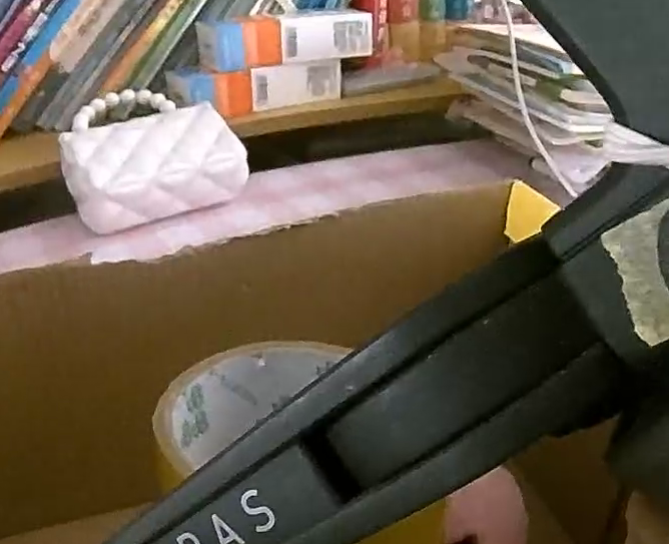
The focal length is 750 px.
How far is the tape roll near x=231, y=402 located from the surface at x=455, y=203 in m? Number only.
0.117
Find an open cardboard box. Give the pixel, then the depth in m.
x=50, y=402, 0.249 meters
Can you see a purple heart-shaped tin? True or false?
False
